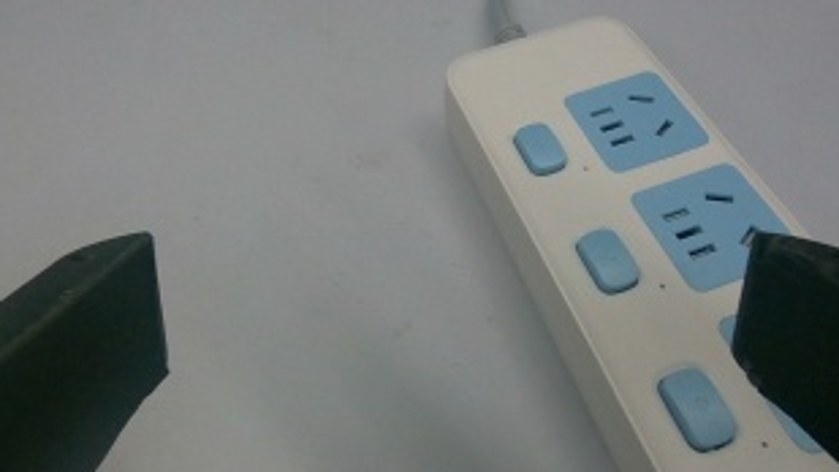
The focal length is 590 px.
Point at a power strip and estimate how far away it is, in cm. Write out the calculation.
Pixel: (625, 196)
Edge pixels: (560, 344), (798, 225)
Span in the image = √((798 − 560)² + (344 − 225)²) = 266 px
True span ≈ 7.3 cm
Depth = focal length × true span / span in the image = 590 × 7.3 / 266 = 16.2 cm
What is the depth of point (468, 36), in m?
0.257
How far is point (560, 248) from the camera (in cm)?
16.4
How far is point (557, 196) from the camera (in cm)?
17.3
